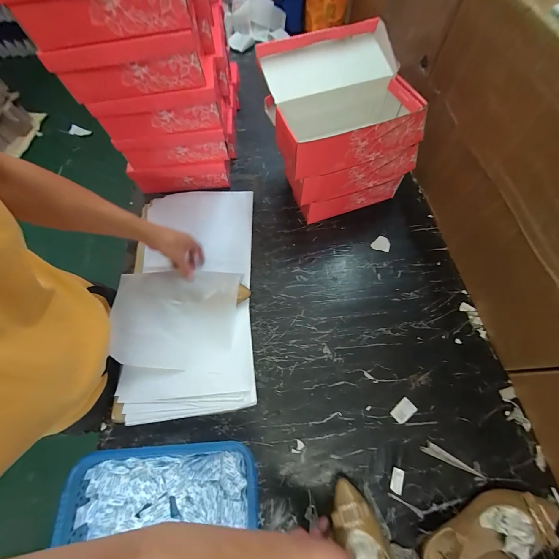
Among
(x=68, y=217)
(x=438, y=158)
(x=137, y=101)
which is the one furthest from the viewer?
(x=438, y=158)

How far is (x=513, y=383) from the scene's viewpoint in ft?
1.869

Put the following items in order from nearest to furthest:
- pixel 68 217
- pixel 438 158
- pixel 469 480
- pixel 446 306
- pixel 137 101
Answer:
pixel 68 217 < pixel 469 480 < pixel 137 101 < pixel 446 306 < pixel 438 158

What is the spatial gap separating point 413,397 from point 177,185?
0.871 m

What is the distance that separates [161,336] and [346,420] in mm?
444

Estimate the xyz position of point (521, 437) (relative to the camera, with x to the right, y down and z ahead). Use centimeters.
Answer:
(50.6, 33.0, 53.6)

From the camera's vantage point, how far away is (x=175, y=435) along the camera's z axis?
21.78 inches

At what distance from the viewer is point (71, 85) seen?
0.535 metres

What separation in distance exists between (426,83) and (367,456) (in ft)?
2.970

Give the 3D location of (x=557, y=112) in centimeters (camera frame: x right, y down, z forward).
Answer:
(44.9, -27.0, 41.5)

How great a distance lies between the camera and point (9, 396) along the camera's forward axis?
22.5 centimetres

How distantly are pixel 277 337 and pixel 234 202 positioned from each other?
17.05 inches

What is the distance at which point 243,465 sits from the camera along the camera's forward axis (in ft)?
1.562

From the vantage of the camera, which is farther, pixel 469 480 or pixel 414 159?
pixel 414 159

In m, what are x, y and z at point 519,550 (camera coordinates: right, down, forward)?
(0.401, 0.454, 0.429)

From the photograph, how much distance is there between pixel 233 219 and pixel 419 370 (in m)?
0.629

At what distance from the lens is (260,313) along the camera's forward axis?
2.155 ft

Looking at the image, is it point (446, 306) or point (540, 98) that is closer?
point (540, 98)

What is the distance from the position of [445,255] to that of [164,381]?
780mm

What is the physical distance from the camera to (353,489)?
1.549 ft

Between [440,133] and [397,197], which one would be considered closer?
[440,133]

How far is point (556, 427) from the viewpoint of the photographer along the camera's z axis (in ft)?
1.620

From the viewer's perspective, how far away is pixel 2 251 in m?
0.253
